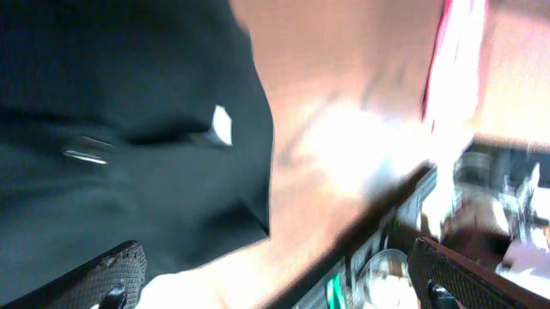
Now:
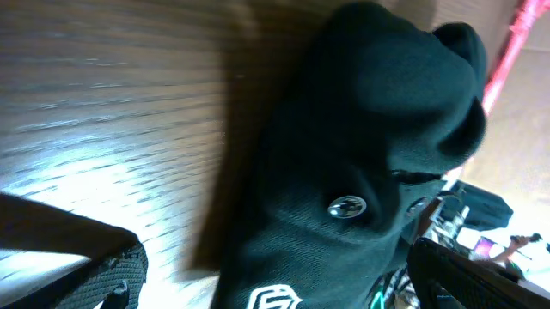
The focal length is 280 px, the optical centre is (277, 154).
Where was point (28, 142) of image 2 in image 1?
out of view
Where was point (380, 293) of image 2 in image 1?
[342, 280]
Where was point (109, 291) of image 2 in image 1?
on the gripper
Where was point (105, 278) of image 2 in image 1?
on the gripper
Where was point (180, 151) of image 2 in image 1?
out of view
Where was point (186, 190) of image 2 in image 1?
out of view
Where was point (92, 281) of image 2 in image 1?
on the gripper
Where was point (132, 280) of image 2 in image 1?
on the gripper
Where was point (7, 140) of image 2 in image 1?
out of view
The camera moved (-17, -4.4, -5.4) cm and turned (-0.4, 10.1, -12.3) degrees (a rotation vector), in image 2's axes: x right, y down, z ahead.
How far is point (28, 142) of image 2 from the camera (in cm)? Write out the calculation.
In image 1: out of view, so can't triangulate
Depth ≈ 6.3 cm
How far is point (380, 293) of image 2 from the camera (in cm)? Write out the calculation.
In image 1: (342, 280)
Lens distortion: small
Corrected for the turn = (342, 280) rotated by (0.4, -10.1, 12.3) degrees = (264, 281)
Shift in x = 264 - 380 = -116 px
Pixels from centre = 264 - 277 = -13 px
Depth = (focal length × move right - pixels from centre × move ahead) / shift = (280 × (-17) - (-13) × (-5.4)) / (-116) = (-4760 - 70.2) / (-116) = -4830.2 / (-116) = 41.6 cm
